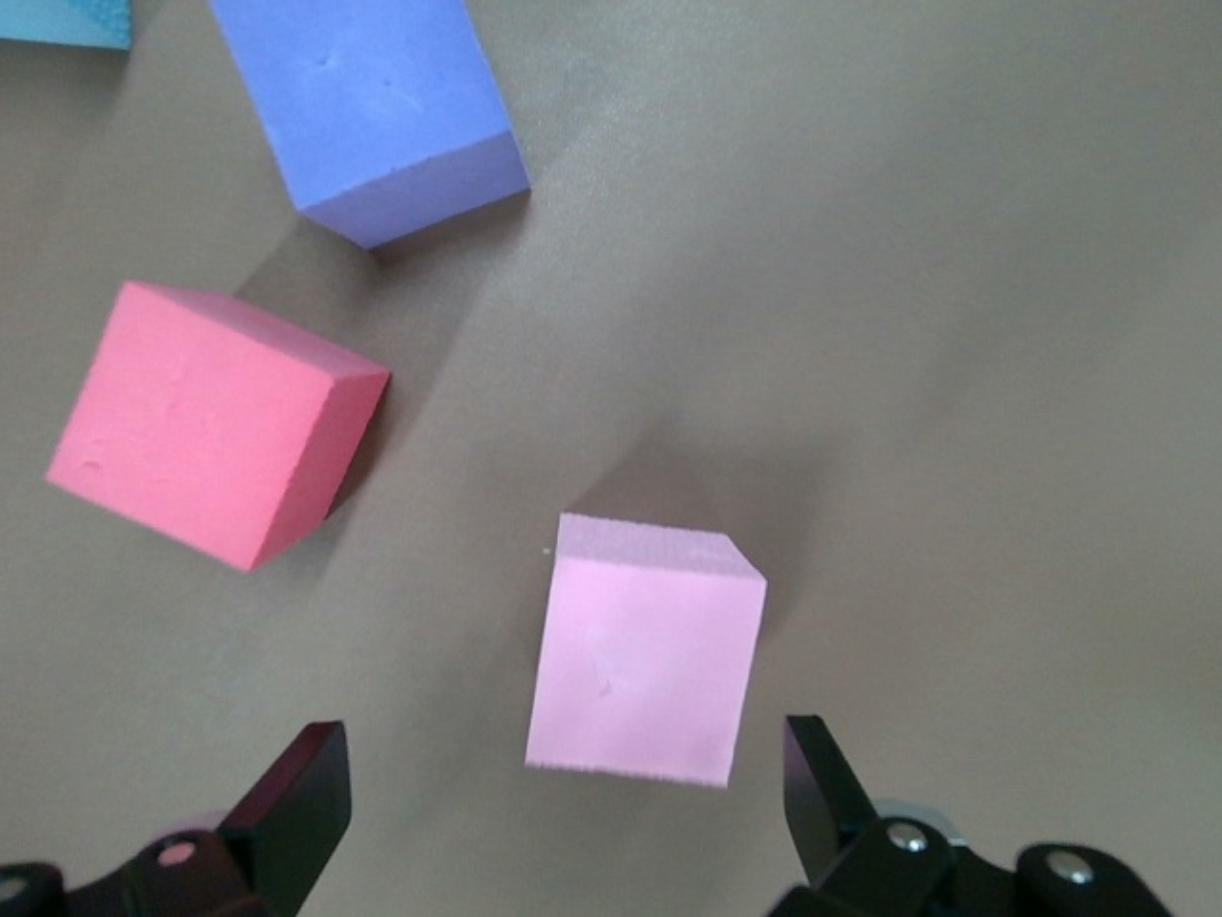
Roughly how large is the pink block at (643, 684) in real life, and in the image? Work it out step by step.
Actual span ≈ 7.8 cm
Edges: (630, 775), (666, 527)
Span in pixels = √((666 - 630)² + (775 - 527)²) = 251 px
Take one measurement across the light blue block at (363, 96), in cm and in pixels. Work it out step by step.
Actual span ≈ 5.8 cm
Edges: (268, 133), (482, 52)
Span in pixels = √((482 - 268)² + (133 - 52)²) = 229 px
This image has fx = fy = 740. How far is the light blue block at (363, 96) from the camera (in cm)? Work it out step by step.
Depth = focal length · actual span / span in pixels = 740 · 5.8 / 229 = 18.7 cm
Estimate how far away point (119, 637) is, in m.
0.261
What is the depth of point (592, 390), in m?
0.254
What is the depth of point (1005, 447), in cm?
26.2
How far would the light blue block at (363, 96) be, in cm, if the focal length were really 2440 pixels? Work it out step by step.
Depth = focal length · actual span / span in pixels = 2440 · 5.8 / 229 = 61.8 cm
